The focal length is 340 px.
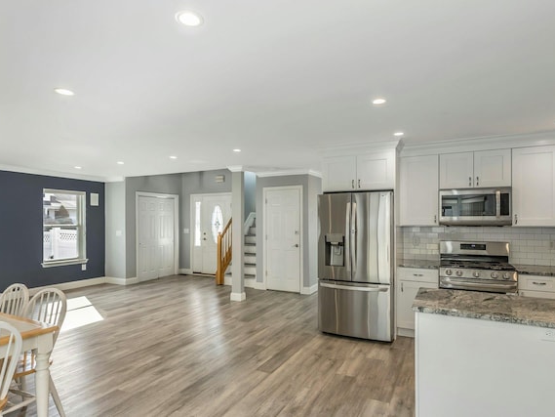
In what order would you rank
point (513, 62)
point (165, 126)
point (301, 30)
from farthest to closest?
point (165, 126) > point (513, 62) > point (301, 30)

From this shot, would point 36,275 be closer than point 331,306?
No

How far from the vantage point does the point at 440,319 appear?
201 centimetres

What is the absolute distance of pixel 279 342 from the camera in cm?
410

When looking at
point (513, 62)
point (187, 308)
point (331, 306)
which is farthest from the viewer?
point (187, 308)

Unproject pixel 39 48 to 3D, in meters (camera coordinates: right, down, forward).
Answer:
(-1.28, -0.86, 1.89)

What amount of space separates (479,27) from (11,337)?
2922 mm

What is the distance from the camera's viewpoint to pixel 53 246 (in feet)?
23.0

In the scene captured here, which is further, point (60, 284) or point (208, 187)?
point (208, 187)

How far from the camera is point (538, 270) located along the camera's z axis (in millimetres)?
3633

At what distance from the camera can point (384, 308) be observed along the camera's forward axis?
395 centimetres

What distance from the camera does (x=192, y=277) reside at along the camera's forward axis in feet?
28.2

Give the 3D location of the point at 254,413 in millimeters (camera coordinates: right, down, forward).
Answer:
(-175, 1555, 2599)

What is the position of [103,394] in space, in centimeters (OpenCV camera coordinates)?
(-146, 156, 293)

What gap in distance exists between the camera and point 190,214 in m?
9.05

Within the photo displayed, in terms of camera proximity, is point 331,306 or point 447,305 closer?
point 447,305

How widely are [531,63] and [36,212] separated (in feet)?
25.4

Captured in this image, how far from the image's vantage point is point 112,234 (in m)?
7.88

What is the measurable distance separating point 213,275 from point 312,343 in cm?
505

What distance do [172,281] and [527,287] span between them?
6913 mm

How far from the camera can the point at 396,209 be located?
4.18 m

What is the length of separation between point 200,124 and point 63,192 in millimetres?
5360

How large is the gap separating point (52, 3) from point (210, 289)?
6254 mm
